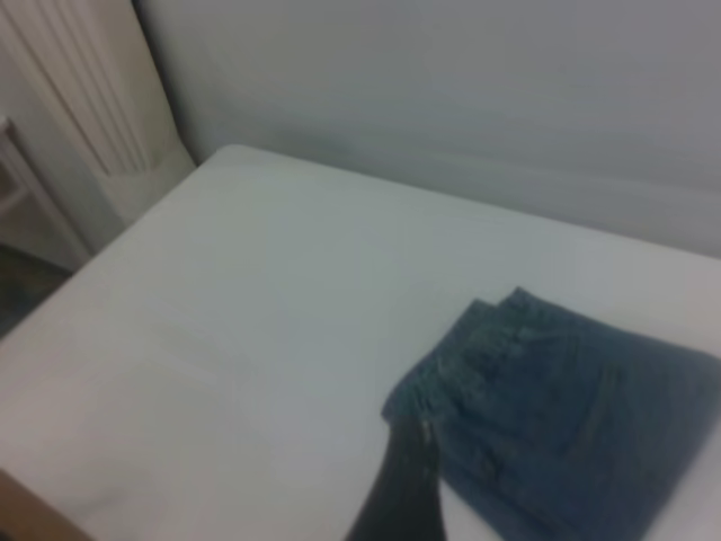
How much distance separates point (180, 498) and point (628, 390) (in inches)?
18.16

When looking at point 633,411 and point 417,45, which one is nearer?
point 633,411

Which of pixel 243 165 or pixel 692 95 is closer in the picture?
pixel 692 95

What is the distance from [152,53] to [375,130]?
0.447 meters

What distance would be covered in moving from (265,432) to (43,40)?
2.305ft

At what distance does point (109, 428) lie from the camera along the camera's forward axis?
0.809m

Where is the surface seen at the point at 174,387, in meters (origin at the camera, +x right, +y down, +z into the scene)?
(-0.218, 0.133, 0.831)

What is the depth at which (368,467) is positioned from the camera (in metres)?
0.687

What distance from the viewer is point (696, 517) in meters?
0.575

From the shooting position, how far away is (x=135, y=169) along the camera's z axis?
122.1 centimetres

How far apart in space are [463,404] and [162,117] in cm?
79.8

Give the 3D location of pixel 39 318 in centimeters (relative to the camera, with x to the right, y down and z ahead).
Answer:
(-45.2, 5.9, 99.4)

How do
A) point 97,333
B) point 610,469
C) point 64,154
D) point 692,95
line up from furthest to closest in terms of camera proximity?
point 64,154
point 97,333
point 692,95
point 610,469

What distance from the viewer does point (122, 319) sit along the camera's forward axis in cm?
94.6

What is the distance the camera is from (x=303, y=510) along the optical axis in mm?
673

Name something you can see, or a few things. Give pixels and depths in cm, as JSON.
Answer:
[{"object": "white ribbed panel", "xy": [78, 112], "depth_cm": 113.8}, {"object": "pants", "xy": [562, 428], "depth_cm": 64.1}]

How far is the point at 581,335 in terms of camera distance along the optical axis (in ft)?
2.335

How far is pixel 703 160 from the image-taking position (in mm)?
785
